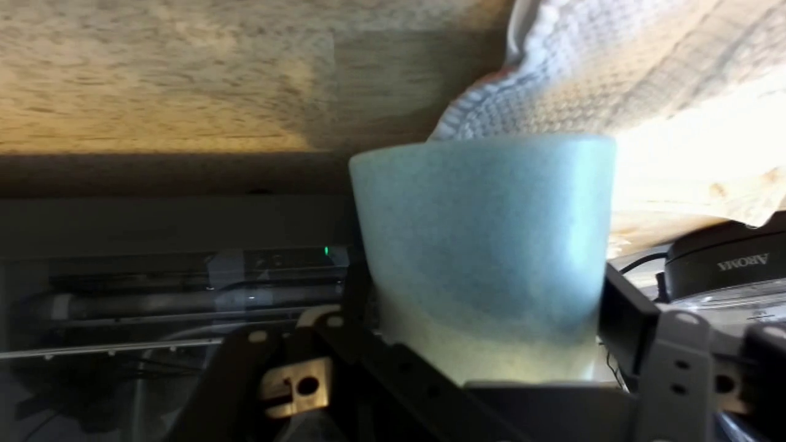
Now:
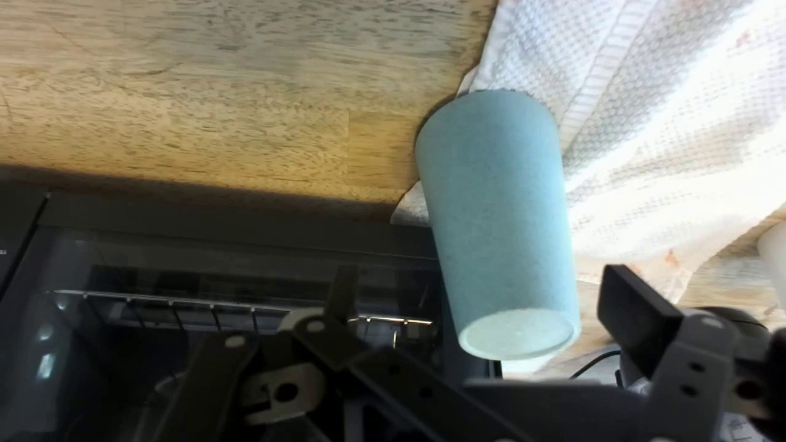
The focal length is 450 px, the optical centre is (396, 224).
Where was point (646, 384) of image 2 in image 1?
[703, 302]
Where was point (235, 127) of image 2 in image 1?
[136, 75]
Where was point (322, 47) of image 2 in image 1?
out of view
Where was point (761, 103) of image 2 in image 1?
out of view
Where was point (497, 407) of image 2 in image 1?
on the gripper
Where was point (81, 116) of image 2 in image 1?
out of view
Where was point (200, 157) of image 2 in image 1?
[96, 121]
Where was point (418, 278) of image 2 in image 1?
hidden
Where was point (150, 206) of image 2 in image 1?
[38, 209]
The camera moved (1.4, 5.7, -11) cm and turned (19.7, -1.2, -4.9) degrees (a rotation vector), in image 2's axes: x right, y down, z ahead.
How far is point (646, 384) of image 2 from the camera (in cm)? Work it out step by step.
In image 1: (703, 302)
Lens distortion: small
Corrected for the turn = (703, 302) rotated by (-19.7, 1.2, 4.9) degrees = (747, 515)
Disparity in y = 515 - 384 = 131 px
Pixels from centre = 515 - 224 = 291 px
Depth = (focal length * move down - pixels from centre * move ahead) / disparity = (450 * 5.7 - 291 * (-11)) / 131 = (2565 - (-3201)) / 131 = 5766 / 131 = 44.0 cm
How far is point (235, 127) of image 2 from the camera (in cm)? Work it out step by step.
In image 1: (136, 75)
Lens distortion: small
Corrected for the turn = (136, 75) rotated by (-19.7, 1.2, 4.9) degrees = (169, 216)
Disparity in y = 216 - 127 = 89 px
Pixels from centre = 216 - 224 = -8 px
Depth = (focal length * move down - pixels from centre * move ahead) / disparity = (450 * 5.7 - (-8) * (-11)) / 89 = (2565 - 88) / 89 = 2477 / 89 = 27.8 cm
